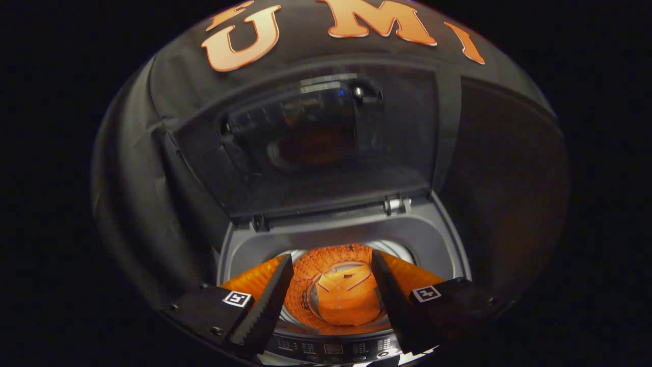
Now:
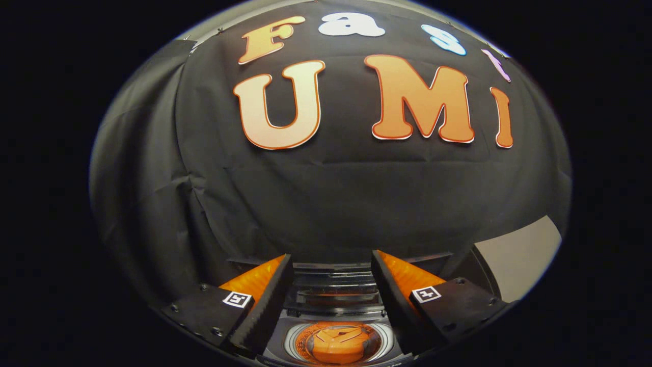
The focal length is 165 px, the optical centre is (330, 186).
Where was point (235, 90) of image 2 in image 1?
[202, 44]
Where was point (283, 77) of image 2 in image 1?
[245, 22]
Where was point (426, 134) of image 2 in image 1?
[384, 33]
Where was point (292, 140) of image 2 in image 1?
[255, 54]
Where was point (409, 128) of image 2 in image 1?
[365, 29]
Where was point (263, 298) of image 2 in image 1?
on the gripper
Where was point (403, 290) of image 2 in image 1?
on the gripper
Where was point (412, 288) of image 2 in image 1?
on the gripper
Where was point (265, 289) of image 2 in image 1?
on the gripper
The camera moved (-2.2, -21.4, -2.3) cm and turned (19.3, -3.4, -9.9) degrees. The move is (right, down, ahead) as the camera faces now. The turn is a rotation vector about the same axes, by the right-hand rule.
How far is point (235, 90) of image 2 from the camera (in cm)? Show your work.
Same point in image 1: (202, 44)
Lens distortion: too large to triangulate
Estimated depth ≈ 40.4 cm
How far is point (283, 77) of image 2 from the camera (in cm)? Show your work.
Same point in image 1: (245, 22)
Lens distortion: too large to triangulate
Estimated depth ≈ 37.4 cm
